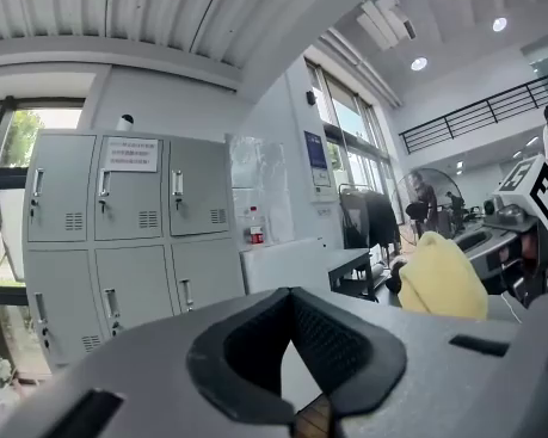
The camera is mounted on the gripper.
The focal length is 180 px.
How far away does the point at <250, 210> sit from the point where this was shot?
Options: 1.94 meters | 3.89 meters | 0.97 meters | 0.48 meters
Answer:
0.97 meters
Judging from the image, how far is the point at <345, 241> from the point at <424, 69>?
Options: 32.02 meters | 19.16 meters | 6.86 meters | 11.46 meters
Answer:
6.86 meters
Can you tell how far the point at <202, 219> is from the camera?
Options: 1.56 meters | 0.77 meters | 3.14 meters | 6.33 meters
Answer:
0.77 meters
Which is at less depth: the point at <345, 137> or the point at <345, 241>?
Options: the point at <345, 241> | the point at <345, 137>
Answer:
the point at <345, 241>
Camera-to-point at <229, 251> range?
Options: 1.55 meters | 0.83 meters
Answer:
0.83 meters
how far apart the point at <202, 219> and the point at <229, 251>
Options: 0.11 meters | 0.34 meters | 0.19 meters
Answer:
0.19 meters
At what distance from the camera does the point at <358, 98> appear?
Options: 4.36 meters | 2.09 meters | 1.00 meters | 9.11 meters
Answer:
4.36 meters
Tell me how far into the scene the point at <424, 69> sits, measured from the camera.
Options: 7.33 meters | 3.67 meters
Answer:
3.67 meters
